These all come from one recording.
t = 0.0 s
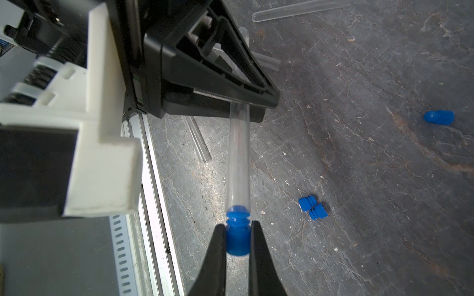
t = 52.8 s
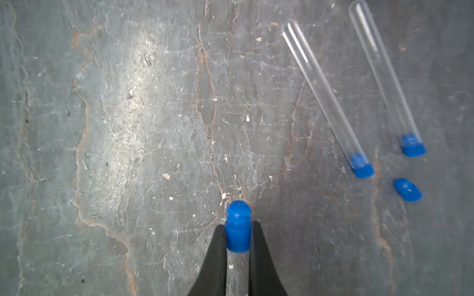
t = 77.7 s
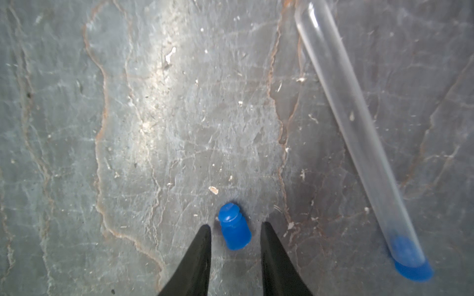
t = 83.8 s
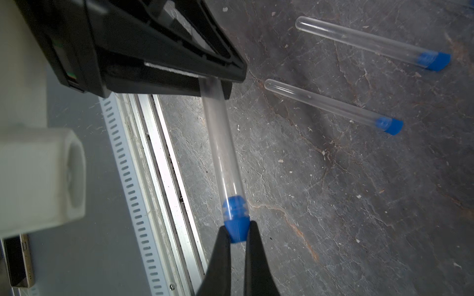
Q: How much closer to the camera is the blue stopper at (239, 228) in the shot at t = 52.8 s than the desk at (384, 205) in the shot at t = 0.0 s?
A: 4.7 inches
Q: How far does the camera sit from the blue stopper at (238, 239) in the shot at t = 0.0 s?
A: 3.4 inches
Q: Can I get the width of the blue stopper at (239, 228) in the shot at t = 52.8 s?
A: 0.6 inches
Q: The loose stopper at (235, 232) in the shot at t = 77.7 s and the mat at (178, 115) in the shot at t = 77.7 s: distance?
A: 2.9 inches
